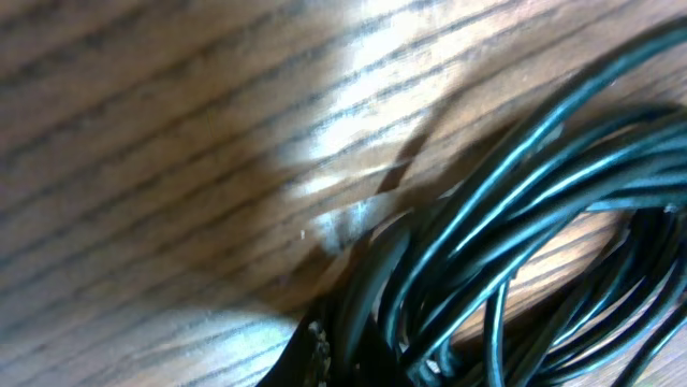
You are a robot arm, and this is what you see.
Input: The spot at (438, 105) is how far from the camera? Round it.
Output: Around 8 cm.
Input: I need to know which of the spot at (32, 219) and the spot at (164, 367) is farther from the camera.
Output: The spot at (164, 367).
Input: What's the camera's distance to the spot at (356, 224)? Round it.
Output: Around 9 cm.
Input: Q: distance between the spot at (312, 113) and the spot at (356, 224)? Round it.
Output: Around 3 cm.
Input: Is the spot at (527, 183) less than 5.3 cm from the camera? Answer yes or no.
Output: No.
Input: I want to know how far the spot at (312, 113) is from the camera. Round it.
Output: Around 7 cm.
